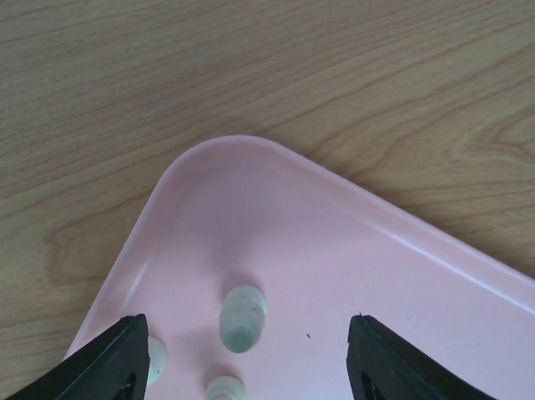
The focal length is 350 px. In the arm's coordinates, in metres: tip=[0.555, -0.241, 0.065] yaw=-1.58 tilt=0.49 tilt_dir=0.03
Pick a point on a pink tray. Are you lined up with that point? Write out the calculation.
Pink tray: at (243, 211)
Going straight down, the gripper lands at: (249, 332)
Error right in the image ≈ -0.003 m
Error up in the image ≈ 0.037 m
Image right, in the arm's axes = (cos(yaw), sin(yaw)) = (cos(-1.58), sin(-1.58)) = (-0.009, -1.000)
Image up, in the arm's axes = (-sin(yaw), cos(yaw)) = (1.000, -0.009)
Move = error right × image right + error up × image up = -0.003 × (-0.009, -1.000) + 0.037 × (1.000, -0.009) = (0.037, 0.003) m
Target = tip + move = (0.555, -0.241) + (0.037, 0.003) = (0.592, -0.238) m
Distance to move = √(0.037² + 0.003²) = 0.037 m
Lined up (within 0.02 m)? 0.037 ≥ 0.02, so no
